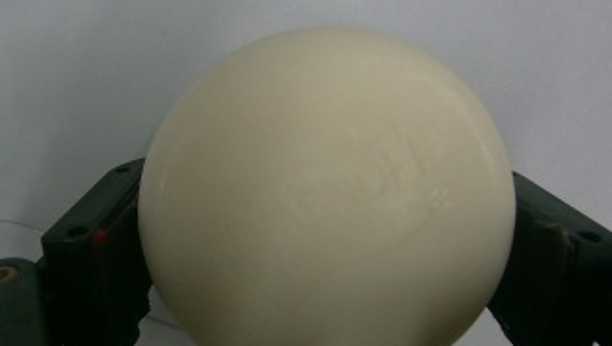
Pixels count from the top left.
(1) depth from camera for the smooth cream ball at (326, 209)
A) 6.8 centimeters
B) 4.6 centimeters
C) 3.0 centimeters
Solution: A
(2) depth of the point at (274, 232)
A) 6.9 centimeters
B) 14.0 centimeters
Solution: A
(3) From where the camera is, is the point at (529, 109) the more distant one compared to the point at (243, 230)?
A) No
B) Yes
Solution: B
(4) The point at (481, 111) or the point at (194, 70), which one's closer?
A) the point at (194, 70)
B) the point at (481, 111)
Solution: B
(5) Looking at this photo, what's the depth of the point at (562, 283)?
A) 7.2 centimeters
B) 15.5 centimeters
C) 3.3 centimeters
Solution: A
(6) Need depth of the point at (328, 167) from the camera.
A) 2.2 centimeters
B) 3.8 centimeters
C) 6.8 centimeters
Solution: C
